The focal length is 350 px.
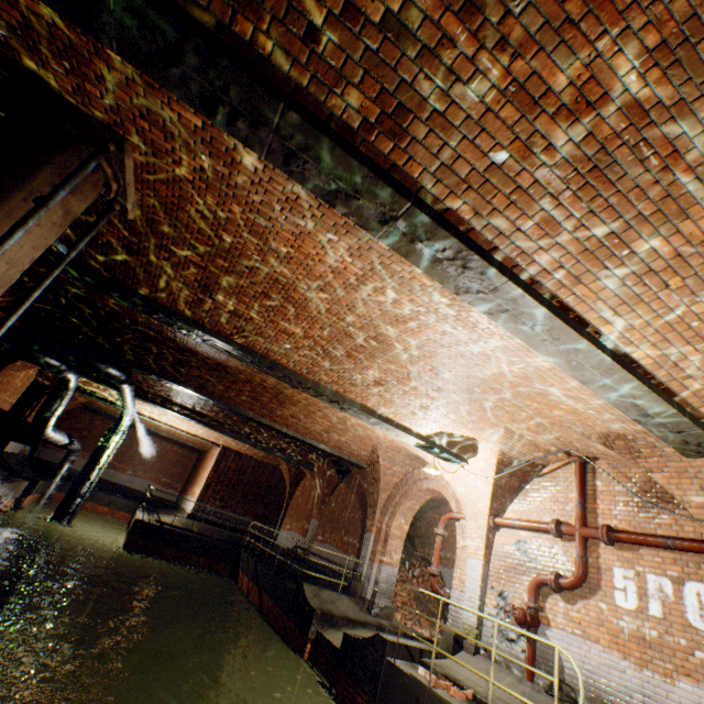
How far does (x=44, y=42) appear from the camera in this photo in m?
3.10

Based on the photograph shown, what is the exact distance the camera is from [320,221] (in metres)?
3.90

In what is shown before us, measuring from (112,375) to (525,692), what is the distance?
538 inches

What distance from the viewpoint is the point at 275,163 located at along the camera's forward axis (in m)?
3.12

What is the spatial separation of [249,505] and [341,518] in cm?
732

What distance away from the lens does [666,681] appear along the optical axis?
533 cm

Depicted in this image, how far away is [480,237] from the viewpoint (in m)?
3.35

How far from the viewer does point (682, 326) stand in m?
3.71

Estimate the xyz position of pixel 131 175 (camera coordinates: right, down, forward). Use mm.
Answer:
(-2724, -2181, 4348)

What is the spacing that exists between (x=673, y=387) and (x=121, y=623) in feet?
64.9

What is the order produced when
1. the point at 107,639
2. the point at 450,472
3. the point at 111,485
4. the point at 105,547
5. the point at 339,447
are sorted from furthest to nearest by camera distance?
the point at 111,485 → the point at 105,547 → the point at 107,639 → the point at 339,447 → the point at 450,472

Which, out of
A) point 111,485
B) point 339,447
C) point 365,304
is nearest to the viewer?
point 365,304

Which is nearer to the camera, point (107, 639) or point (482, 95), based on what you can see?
point (482, 95)

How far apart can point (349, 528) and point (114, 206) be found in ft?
44.9

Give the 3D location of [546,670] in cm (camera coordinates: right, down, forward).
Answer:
(366, 601, 664)

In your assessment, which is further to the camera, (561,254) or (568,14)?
(561,254)

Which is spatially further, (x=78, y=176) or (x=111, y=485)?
(x=111, y=485)

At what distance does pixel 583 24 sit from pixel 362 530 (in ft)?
47.6

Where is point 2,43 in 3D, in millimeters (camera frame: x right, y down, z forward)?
(-3289, -2905, 3314)

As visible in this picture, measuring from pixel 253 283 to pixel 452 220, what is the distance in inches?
139

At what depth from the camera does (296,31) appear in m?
2.44

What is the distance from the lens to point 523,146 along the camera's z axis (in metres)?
2.73

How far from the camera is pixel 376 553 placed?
12.1 m
